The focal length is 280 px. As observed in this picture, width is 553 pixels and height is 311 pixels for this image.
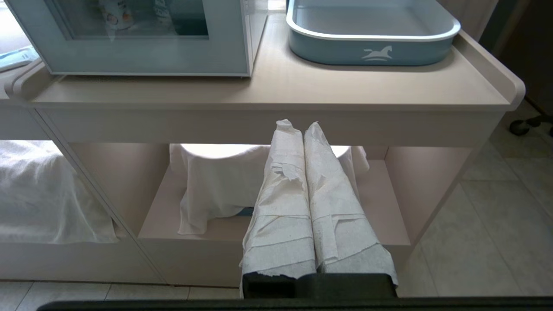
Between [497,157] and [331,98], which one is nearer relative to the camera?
[331,98]

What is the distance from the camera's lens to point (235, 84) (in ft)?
1.688

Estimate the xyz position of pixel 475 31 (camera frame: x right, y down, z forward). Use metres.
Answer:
(0.755, -0.475, 1.059)

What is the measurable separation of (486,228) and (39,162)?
5.748 feet

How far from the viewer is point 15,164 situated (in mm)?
824

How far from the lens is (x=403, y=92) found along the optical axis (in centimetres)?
49.1

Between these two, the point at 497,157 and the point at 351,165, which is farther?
the point at 497,157

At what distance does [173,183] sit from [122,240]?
237mm

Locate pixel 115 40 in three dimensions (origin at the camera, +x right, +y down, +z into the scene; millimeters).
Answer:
(-275, -196, 476)

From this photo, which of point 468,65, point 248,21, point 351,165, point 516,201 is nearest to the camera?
point 248,21

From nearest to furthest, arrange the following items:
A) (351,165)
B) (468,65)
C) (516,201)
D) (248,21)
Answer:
1. (248,21)
2. (468,65)
3. (351,165)
4. (516,201)

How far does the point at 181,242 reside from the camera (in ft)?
2.828

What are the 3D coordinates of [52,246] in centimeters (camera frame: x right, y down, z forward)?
(-73.0, 29.6, 91.1)

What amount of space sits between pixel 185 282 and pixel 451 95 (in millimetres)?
1072

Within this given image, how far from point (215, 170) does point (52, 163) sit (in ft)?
1.554

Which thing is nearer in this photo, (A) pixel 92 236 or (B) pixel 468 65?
(B) pixel 468 65

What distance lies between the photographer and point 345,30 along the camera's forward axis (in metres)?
0.681

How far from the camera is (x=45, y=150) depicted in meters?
0.835

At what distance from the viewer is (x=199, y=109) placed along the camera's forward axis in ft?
1.596

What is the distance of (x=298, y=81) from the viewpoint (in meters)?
0.520

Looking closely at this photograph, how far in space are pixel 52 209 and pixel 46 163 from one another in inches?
5.98

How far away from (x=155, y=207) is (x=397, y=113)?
785mm

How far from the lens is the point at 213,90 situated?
502 millimetres
